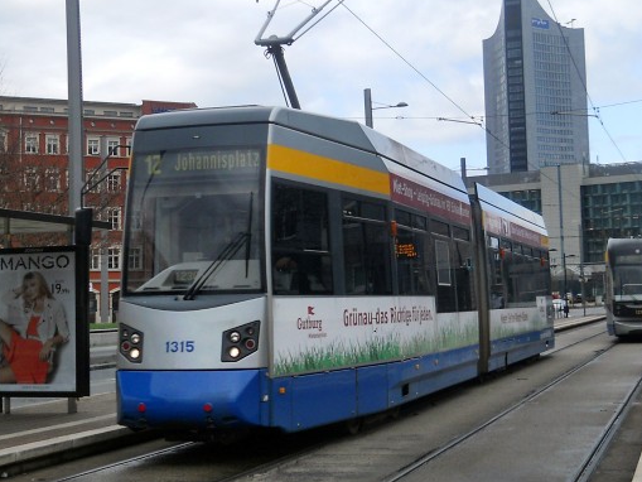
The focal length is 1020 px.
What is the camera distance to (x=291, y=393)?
9977 mm

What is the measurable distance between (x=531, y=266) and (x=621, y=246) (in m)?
12.4

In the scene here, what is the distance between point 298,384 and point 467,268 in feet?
23.1

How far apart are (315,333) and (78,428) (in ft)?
12.3

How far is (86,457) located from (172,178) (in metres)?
3.29

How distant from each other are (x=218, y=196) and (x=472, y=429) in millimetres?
4688

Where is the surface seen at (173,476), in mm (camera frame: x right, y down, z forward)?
(-1402, 2235, 9642)

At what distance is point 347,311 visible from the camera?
11.1 metres

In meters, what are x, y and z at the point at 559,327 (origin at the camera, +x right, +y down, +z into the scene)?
(11.49, 4.17, 49.02)

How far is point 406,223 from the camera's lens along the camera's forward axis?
13176mm

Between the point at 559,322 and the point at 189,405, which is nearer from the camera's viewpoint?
the point at 189,405

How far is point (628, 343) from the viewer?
33.2 metres

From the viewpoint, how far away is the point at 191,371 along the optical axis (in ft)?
31.3

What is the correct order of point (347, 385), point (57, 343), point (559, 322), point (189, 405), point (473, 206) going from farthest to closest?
point (559, 322) > point (473, 206) > point (57, 343) > point (347, 385) > point (189, 405)

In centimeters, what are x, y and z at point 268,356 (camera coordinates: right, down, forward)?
(-50, 109, 963)

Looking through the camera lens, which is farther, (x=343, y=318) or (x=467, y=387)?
(x=467, y=387)

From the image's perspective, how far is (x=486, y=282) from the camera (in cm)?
1787

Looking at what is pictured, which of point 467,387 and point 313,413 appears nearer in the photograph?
point 313,413

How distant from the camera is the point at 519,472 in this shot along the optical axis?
9.36 meters

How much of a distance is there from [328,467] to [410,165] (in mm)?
5357

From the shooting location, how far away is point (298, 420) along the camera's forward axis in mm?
10109

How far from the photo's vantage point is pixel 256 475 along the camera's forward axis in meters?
9.54

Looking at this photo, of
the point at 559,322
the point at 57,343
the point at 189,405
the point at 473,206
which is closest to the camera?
the point at 189,405
